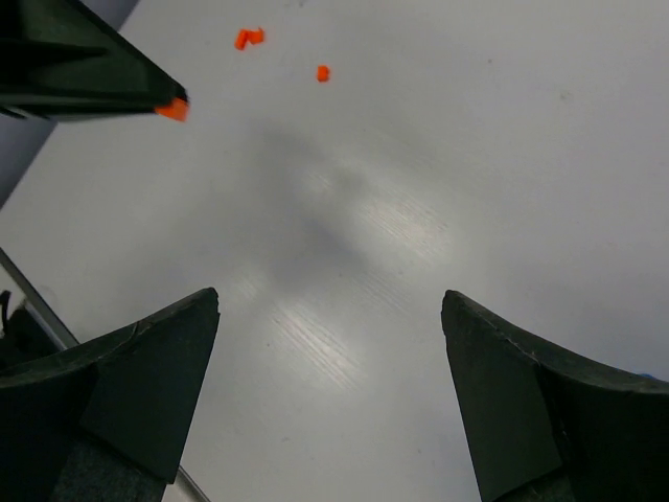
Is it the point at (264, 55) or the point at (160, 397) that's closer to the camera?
the point at (160, 397)
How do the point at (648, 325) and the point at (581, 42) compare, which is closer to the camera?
the point at (648, 325)
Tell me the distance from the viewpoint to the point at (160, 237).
approx. 20.2 in
